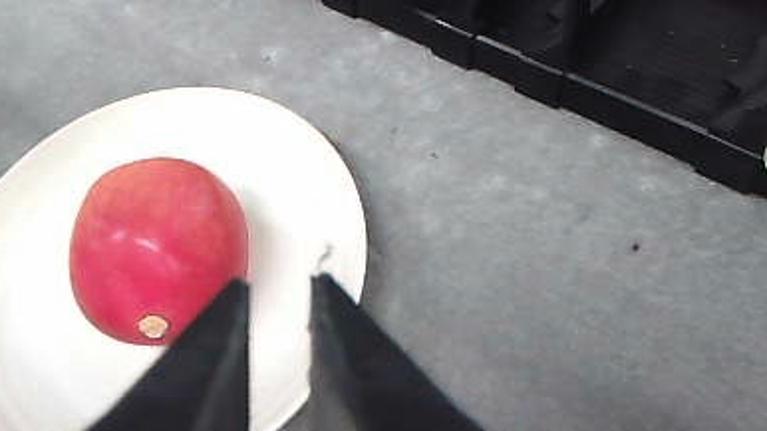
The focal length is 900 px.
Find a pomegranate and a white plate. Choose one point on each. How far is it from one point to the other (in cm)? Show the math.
Pomegranate: pixel (161, 229), depth ≈ 35.6 cm
White plate: pixel (28, 372), depth ≈ 39.9 cm
Gap across the image ≈ 9.5 cm
Depth gap = 39.9 - 35.6 = 4.3 cm
Distance = sqrt(gap across the image^2 + depth gap^2) = sqrt(9.5^2 + 4.3^2) = 10.4 cm
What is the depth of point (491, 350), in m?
0.370
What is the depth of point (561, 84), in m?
0.427
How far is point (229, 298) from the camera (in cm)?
11.8
